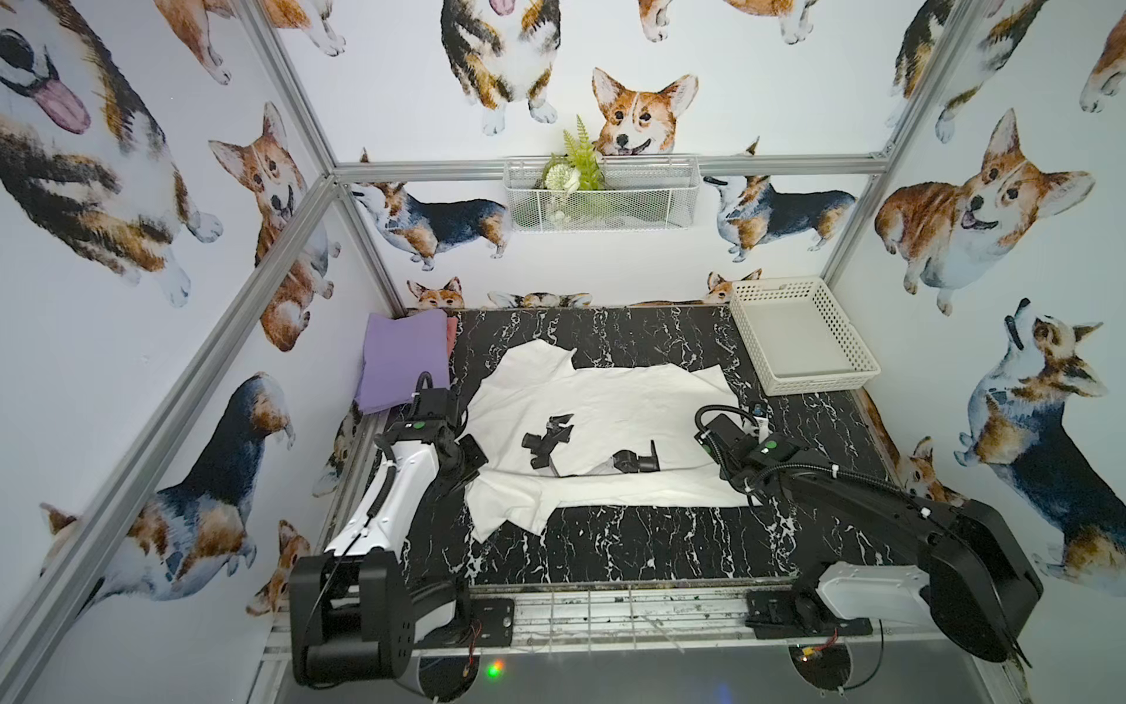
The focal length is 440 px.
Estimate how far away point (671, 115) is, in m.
0.888
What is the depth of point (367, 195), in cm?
100.0
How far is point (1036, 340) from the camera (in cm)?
67.2
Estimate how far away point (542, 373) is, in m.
1.106
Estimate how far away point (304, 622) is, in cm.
40.4
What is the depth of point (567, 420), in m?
1.011
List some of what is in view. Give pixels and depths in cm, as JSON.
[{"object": "artificial green fern plant", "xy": [572, 185], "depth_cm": 82.7}, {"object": "folded pink t-shirt", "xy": [452, 322], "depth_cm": 118.2}, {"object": "white plastic basket", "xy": [784, 319], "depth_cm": 122.8}]
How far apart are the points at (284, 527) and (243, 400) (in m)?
0.255
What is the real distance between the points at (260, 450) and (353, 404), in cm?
31.0
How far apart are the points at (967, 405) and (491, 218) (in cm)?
104.5
